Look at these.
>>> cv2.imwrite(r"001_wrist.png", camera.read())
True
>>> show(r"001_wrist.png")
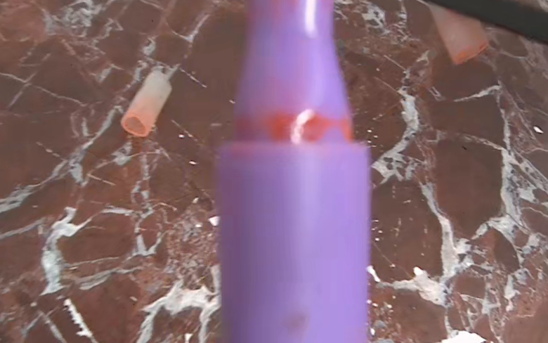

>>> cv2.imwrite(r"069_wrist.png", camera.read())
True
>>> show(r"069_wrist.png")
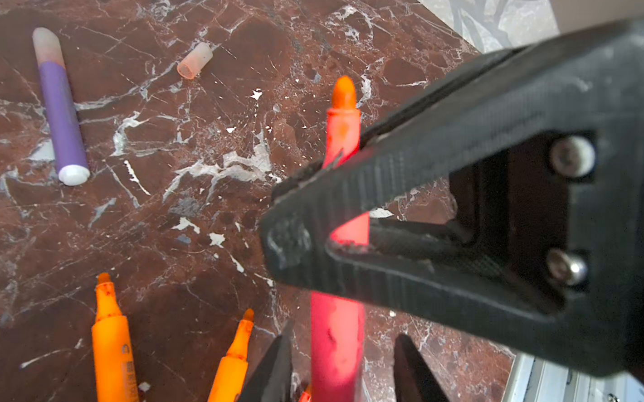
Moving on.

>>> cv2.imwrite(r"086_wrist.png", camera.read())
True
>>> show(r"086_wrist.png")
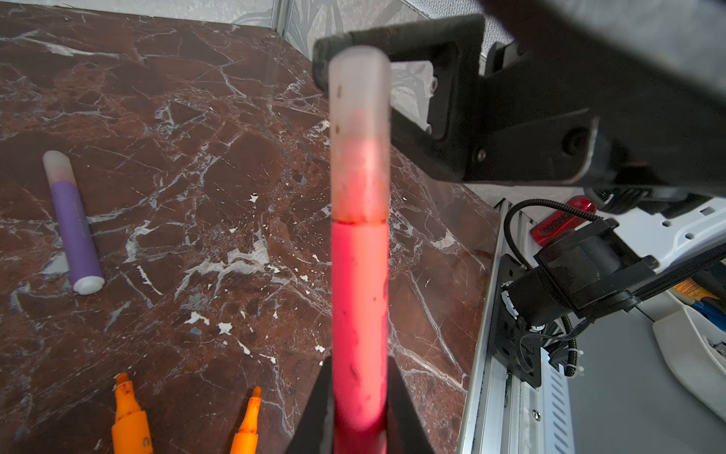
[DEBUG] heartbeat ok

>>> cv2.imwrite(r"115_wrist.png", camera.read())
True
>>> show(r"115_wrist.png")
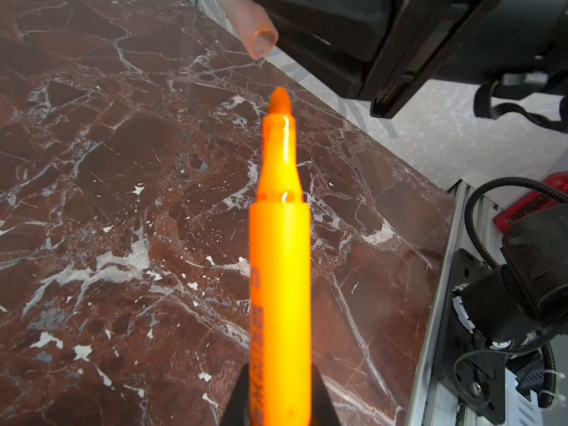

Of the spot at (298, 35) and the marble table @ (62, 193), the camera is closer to the spot at (298, 35).
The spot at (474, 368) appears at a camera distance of 26.4 centimeters.
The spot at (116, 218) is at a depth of 24.4 centimeters.
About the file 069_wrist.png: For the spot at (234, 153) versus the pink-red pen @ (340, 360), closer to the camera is the pink-red pen @ (340, 360).
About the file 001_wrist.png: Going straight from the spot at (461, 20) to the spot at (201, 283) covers 16.1 centimeters.
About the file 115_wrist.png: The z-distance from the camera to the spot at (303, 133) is 45.0 centimeters.
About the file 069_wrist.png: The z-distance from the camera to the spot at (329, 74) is 34.3 centimeters.
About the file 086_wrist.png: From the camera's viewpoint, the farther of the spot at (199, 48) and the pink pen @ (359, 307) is the spot at (199, 48).
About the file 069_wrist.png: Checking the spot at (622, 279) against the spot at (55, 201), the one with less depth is the spot at (622, 279).
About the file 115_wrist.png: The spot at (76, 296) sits 19.6 centimeters from the camera.
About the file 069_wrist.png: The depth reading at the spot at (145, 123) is 24.7 centimeters.
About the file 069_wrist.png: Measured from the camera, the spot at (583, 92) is 4.8 centimeters away.
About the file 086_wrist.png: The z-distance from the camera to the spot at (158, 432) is 16.0 centimeters.
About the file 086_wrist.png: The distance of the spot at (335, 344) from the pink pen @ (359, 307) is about 1.3 centimeters.
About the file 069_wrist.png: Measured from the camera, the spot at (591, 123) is 4.9 centimeters away.
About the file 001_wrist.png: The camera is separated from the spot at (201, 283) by 23.1 centimeters.
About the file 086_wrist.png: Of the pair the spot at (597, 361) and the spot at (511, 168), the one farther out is the spot at (597, 361).
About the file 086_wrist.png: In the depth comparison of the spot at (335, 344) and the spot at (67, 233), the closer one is the spot at (335, 344).
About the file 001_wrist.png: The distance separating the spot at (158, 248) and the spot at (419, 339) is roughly 14.2 centimeters.
